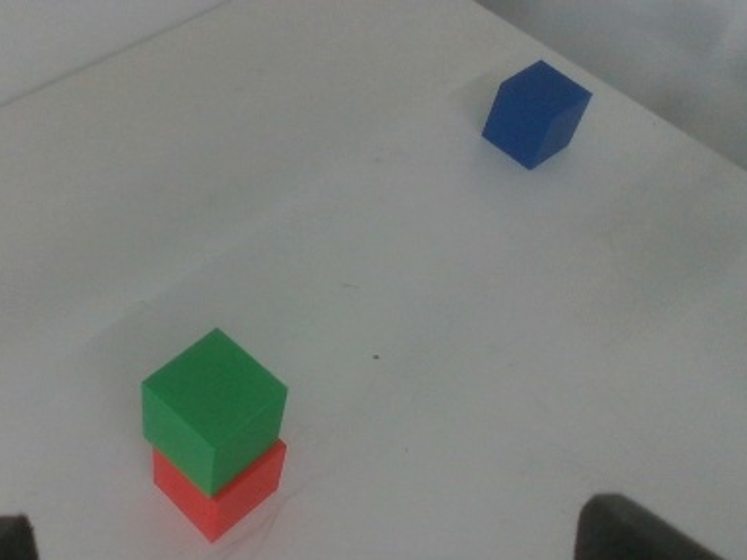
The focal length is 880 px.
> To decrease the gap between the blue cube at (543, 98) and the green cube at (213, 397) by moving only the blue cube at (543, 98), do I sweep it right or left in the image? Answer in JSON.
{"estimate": "left"}
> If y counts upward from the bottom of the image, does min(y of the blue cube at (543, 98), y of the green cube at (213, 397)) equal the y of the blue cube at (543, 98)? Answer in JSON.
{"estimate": "no"}
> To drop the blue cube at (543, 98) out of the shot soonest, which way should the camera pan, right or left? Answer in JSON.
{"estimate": "left"}
